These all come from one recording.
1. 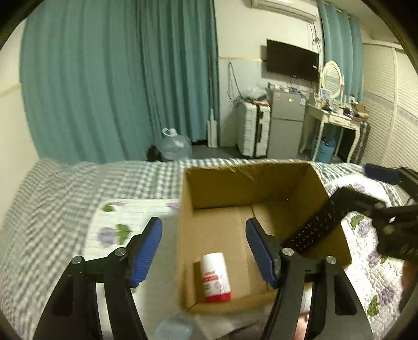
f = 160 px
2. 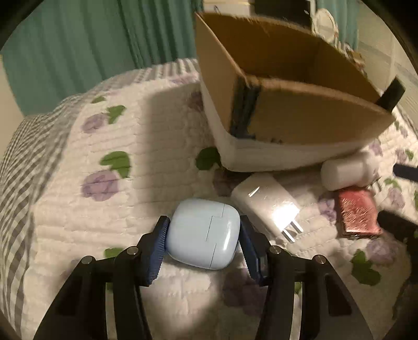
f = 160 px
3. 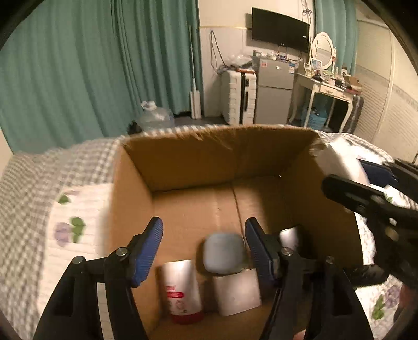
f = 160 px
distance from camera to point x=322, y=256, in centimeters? about 13.7 centimeters
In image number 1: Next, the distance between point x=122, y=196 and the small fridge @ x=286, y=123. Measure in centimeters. about 168.8 centimeters
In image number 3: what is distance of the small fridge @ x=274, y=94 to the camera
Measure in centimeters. about 134.3 centimeters
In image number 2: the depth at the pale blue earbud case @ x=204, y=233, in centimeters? about 9.8 centimeters
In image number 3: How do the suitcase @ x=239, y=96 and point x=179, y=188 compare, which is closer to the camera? point x=179, y=188
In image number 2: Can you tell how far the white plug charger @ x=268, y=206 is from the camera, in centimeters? about 11.5 centimeters
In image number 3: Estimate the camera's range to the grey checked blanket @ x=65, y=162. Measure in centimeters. about 29.5 centimeters
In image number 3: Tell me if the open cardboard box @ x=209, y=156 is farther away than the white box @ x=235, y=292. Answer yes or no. yes
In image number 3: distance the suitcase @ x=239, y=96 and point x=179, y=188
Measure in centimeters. about 143.3 centimeters
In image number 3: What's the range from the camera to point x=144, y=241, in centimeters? about 8.6 centimeters
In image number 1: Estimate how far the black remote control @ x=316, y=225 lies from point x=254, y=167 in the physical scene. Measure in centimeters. about 12.4 centimeters
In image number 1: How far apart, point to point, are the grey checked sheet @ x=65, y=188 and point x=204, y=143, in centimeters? about 194.9 centimeters
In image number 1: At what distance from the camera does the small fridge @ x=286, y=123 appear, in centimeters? about 147.3 centimeters
